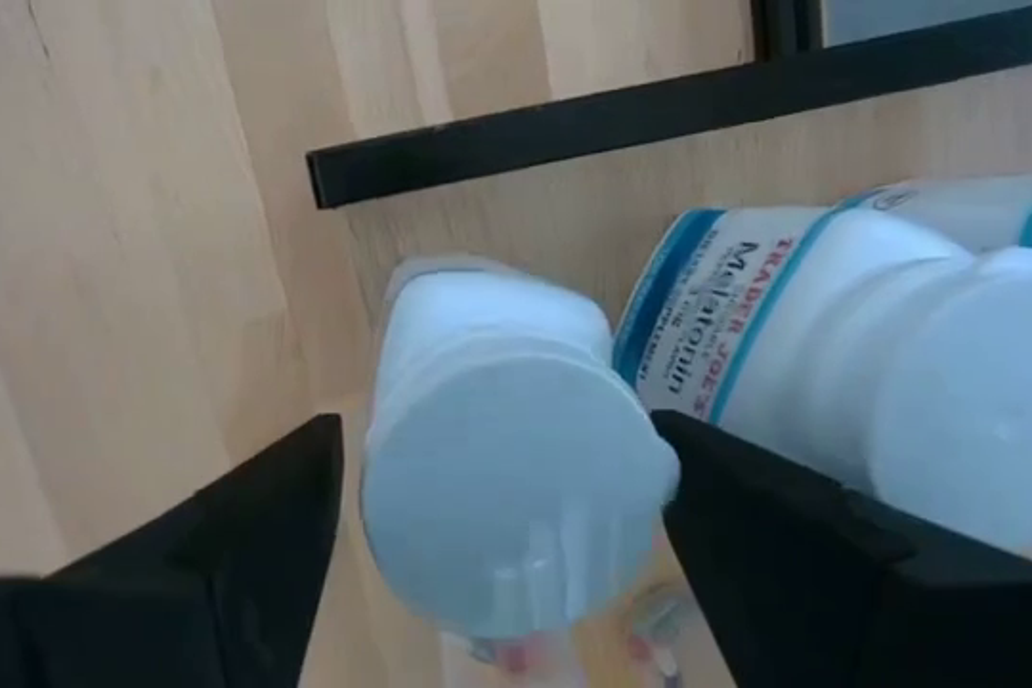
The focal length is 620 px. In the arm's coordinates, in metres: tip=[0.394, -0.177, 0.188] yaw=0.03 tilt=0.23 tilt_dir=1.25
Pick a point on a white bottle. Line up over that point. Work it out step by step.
White bottle: at (826, 331)
Where the gripper would land: (498, 447)
Offset right in the image ≈ 0.044 m
Offset up in the image ≈ 0.023 m
Image right, in the arm's axes = (cos(yaw), sin(yaw)) = (cos(0.03), sin(0.03)) = (1.000, 0.030)
Image up, in the arm's axes = (-sin(yaw), cos(yaw)) = (-0.030, 1.000)
Move = offset right × image right + offset up × image up = 0.044 × (1.000, 0.030) + 0.023 × (-0.030, 1.000) = (0.043, 0.024) m
Target = tip + move = (0.394, -0.177) + (0.043, 0.024) = (0.437, -0.153) m
Distance to move = √(0.043² + 0.024²) = 0.049 m
Lined up before the move (within 0.02 m)? 0.049 ≥ 0.02, so no
